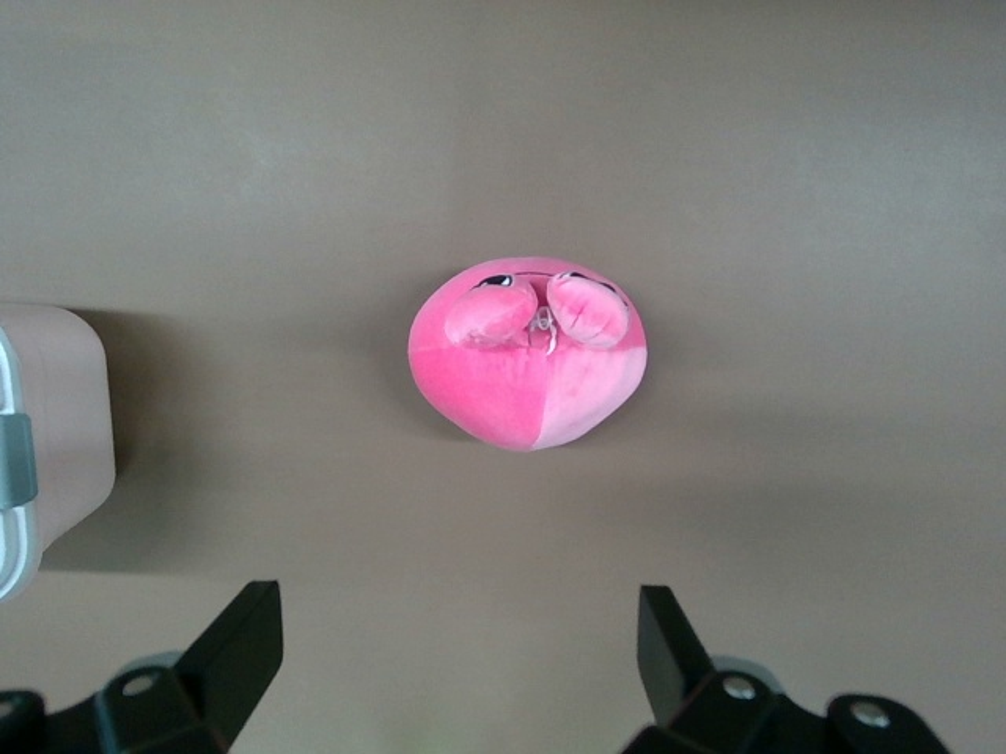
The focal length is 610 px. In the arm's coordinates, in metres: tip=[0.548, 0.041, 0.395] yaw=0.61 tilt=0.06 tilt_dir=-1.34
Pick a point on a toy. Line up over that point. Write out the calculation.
Toy: at (528, 354)
Going straight down, the gripper lands at: (495, 403)
Error right in the picture ≈ 0.022 m
Error up in the picture ≈ 0.037 m
Picture right, in the arm's axes = (cos(yaw), sin(yaw)) = (cos(0.61), sin(0.61)) = (0.820, 0.573)
Picture up, in the arm's axes = (-sin(yaw), cos(yaw)) = (-0.573, 0.820)
Move = error right × picture right + error up × picture up = 0.022 × (0.820, 0.573) + 0.037 × (-0.573, 0.820) = (-0.003, 0.043) m
New position = tip + move = (0.548, 0.041) + (-0.003, 0.043) = (0.545, 0.084) m
Distance to move = √((-0.003)² + 0.043²) = 0.043 m
Already lined up (within 0.02 m)? 0.043 ≥ 0.02, so no
